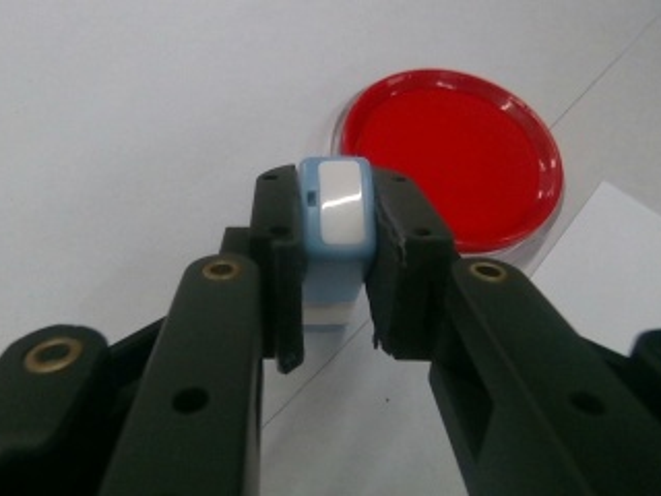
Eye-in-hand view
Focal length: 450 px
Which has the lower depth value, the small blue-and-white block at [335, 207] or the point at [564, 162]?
The small blue-and-white block at [335, 207]

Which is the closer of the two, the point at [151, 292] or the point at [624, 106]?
The point at [151, 292]

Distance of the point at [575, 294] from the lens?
About 152 mm

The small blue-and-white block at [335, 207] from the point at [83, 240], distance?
About 90 mm

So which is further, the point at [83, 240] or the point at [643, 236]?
The point at [643, 236]

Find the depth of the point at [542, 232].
About 161 mm

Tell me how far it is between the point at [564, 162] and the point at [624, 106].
About 47 mm

